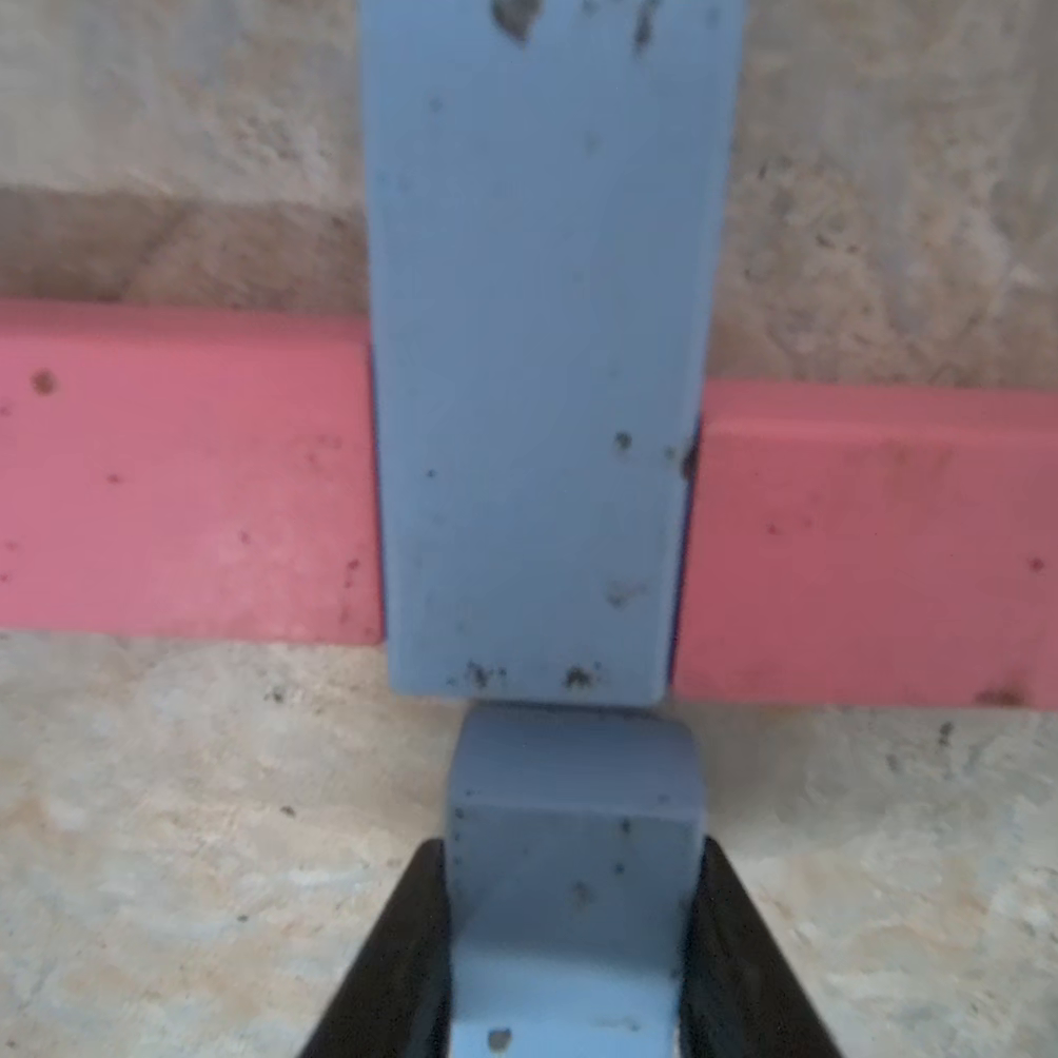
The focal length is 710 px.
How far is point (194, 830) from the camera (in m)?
0.099
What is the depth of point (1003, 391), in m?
0.074
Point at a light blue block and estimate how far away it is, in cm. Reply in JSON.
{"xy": [572, 836], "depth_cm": 7.6}
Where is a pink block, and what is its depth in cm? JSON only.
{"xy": [944, 546], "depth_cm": 6.7}
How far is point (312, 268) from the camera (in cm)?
7.2
